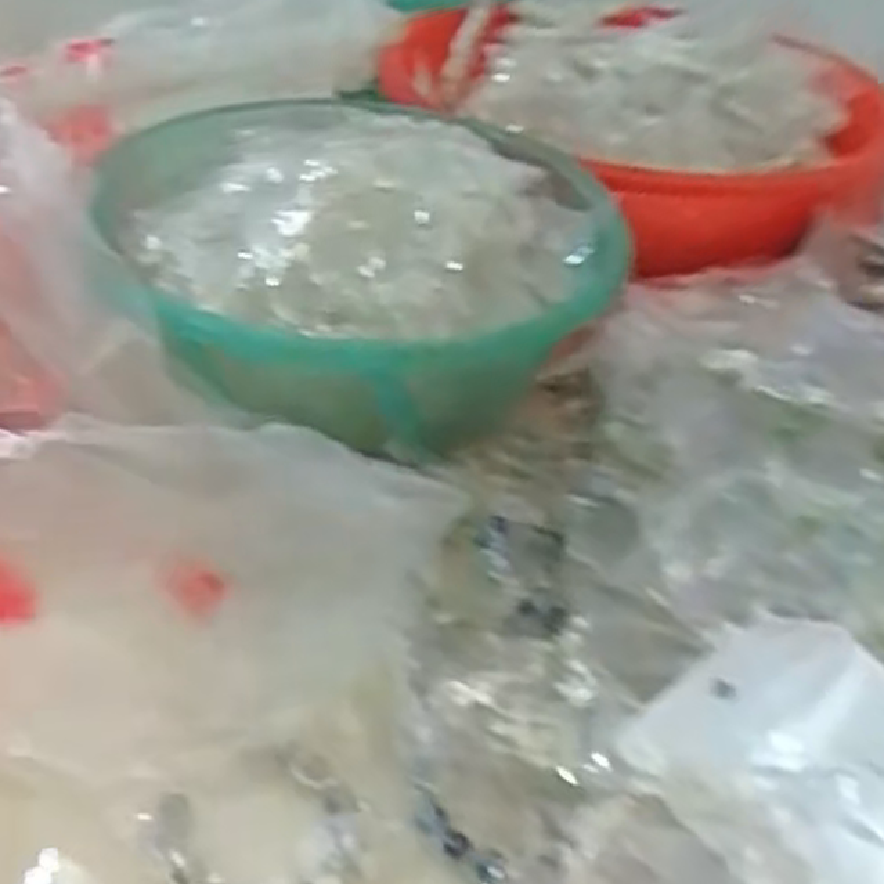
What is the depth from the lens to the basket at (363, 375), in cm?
47.7
